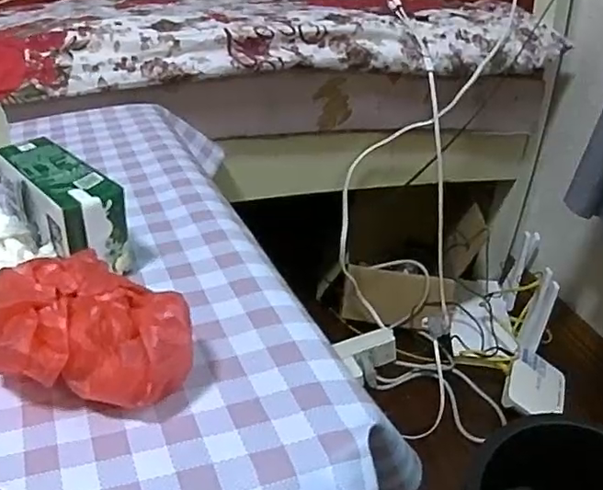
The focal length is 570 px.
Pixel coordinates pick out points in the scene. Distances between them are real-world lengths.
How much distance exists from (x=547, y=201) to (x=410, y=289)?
345mm

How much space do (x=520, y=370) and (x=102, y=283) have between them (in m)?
0.791

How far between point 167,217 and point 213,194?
44 mm

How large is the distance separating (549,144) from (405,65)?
1.300 ft

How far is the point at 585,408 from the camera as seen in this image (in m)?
0.853

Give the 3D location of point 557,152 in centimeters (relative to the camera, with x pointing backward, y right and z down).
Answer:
(-98.1, 48.3, -18.8)

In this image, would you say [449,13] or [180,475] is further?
[449,13]

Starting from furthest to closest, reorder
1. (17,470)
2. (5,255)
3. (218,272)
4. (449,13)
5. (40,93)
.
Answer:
1. (449,13)
2. (40,93)
3. (218,272)
4. (5,255)
5. (17,470)

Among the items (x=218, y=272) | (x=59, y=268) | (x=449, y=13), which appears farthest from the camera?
(x=449, y=13)

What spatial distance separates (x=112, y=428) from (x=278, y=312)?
0.108m

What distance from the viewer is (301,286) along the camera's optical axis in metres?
1.069

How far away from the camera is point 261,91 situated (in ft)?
2.354

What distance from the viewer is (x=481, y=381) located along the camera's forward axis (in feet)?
2.939

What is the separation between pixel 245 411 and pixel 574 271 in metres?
0.934

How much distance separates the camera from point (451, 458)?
753mm

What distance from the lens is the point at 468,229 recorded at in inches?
39.55

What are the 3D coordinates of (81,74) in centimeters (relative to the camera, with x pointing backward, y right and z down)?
(-60.8, -25.2, -20.9)

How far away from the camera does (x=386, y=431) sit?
0.245 m

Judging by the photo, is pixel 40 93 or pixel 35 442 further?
pixel 40 93

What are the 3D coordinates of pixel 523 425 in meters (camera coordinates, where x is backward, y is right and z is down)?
(-0.498, 0.220, 0.167)

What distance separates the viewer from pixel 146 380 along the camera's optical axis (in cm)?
21.0

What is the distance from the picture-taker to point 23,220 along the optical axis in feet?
1.070

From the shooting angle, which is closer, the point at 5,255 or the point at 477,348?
the point at 5,255
